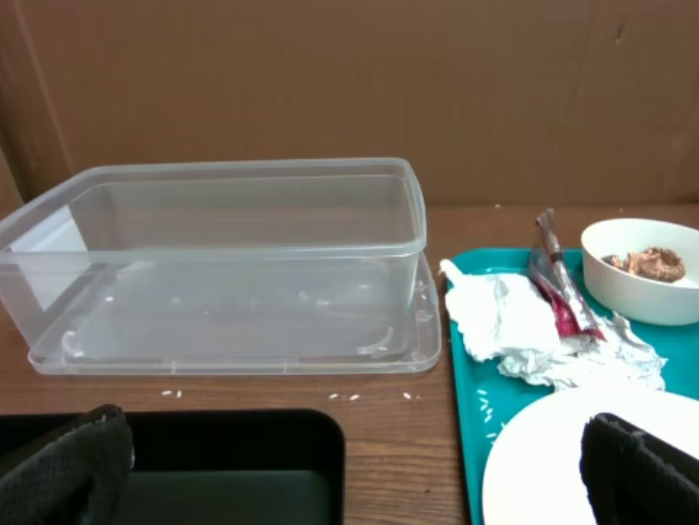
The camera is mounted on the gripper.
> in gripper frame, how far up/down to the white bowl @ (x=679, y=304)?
4.4 inches down.
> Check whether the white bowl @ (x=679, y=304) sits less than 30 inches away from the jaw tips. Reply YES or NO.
YES.
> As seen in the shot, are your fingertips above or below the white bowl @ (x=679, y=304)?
Below.
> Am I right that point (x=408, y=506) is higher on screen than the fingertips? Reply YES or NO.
NO.
